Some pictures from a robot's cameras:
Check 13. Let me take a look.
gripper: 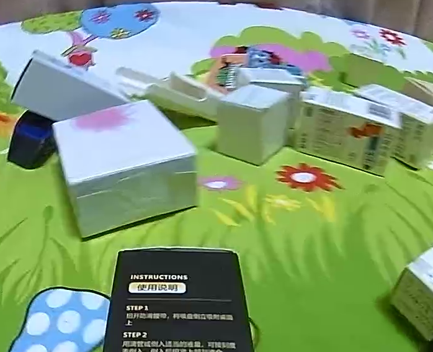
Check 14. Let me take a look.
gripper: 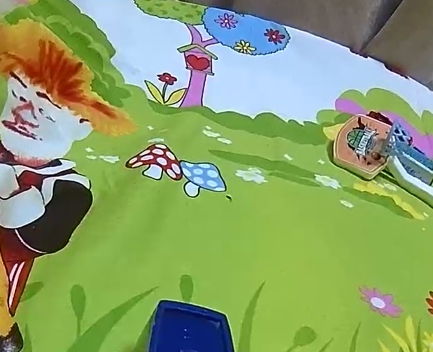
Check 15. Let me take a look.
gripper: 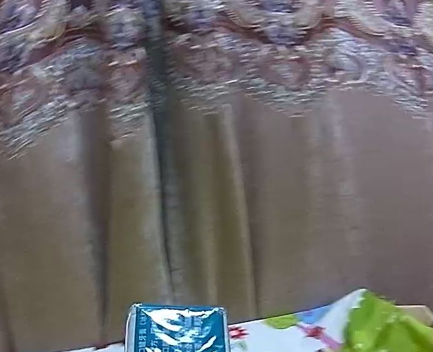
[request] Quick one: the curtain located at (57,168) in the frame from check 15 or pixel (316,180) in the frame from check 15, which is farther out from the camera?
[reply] Comparing pixel (316,180) in the frame from check 15 with the curtain located at (57,168) in the frame from check 15, the object at greater depth is pixel (316,180) in the frame from check 15.
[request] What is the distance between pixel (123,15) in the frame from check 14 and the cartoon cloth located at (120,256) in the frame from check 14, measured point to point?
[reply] The direct distance between pixel (123,15) in the frame from check 14 and the cartoon cloth located at (120,256) in the frame from check 14 works out to 31.5 cm.
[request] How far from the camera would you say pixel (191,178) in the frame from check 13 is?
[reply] In camera coordinates, pixel (191,178) in the frame from check 13 has a depth of 19.8 cm.
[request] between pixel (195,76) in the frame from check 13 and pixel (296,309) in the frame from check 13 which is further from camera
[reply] Between pixel (296,309) in the frame from check 13 and pixel (195,76) in the frame from check 13, the one that lies farther from the camera is pixel (195,76) in the frame from check 13.
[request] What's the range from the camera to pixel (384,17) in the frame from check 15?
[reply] In camera coordinates, pixel (384,17) in the frame from check 15 has a depth of 78.3 cm.
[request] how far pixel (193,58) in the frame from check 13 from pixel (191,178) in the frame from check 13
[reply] The actual distance between pixel (193,58) in the frame from check 13 and pixel (191,178) in the frame from check 13 is close to 29.2 cm.
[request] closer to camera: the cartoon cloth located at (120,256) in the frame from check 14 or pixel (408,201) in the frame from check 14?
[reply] In the comparison between the cartoon cloth located at (120,256) in the frame from check 14 and pixel (408,201) in the frame from check 14, the closer to the camera is the cartoon cloth located at (120,256) in the frame from check 14.
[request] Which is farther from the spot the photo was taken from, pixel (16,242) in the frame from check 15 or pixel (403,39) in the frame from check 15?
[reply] Of the two, pixel (16,242) in the frame from check 15 and pixel (403,39) in the frame from check 15, the farther is pixel (403,39) in the frame from check 15.
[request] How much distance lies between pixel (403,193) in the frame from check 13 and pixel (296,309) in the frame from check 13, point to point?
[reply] Taking depth into account, pixel (403,193) in the frame from check 13 and pixel (296,309) in the frame from check 13 are 13.8 cm apart.
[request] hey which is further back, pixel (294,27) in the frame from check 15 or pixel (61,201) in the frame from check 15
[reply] Seen from the camera, of pixel (294,27) in the frame from check 15 and pixel (61,201) in the frame from check 15 the further one is pixel (294,27) in the frame from check 15.
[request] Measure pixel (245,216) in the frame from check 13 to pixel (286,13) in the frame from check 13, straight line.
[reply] Measured in 3D, the distance from pixel (245,216) in the frame from check 13 to pixel (286,13) in the frame from check 13 is 41.6 cm.
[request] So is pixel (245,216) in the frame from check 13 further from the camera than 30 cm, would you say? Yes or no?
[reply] No
